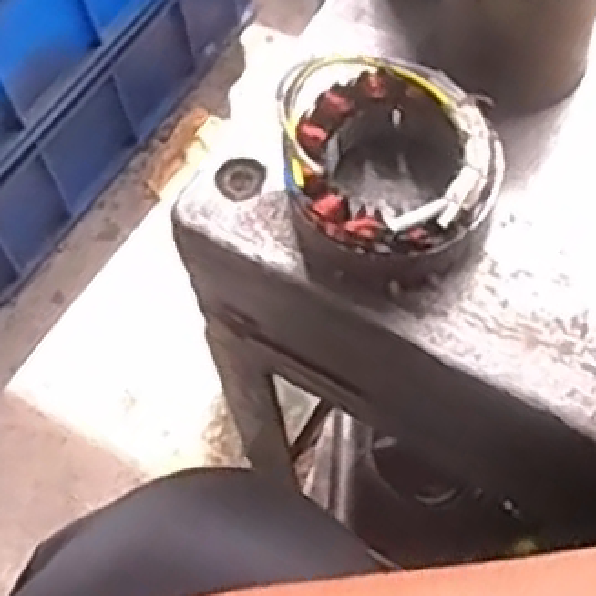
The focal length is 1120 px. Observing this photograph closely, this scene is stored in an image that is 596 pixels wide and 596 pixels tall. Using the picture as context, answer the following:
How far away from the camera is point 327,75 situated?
46.3 centimetres

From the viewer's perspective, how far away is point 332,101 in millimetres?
474

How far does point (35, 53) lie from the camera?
852mm

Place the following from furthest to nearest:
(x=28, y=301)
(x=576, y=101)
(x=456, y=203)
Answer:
1. (x=28, y=301)
2. (x=576, y=101)
3. (x=456, y=203)

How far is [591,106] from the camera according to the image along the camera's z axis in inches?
19.57

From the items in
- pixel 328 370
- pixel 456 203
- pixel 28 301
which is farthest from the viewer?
pixel 28 301

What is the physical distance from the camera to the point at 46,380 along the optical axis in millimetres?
953

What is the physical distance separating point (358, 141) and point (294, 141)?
1.97 inches

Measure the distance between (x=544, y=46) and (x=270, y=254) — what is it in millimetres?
146

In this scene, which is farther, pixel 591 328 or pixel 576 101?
pixel 576 101

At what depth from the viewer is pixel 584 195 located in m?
0.481

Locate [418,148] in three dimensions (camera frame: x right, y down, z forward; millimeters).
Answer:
(53, -66, 491)

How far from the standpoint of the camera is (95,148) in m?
0.985

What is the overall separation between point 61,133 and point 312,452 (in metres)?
0.327

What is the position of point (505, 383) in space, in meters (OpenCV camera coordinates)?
(0.082, 0.034, 0.446)

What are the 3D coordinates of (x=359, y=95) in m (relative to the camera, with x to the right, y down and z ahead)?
(0.027, -0.088, 0.483)

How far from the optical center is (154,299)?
0.964m

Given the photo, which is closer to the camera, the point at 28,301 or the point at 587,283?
the point at 587,283

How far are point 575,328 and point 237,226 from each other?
147 millimetres

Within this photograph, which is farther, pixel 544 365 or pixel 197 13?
pixel 197 13

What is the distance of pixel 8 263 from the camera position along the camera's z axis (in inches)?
37.45

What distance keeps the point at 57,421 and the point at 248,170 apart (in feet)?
1.633

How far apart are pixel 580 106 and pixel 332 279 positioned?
0.461 ft
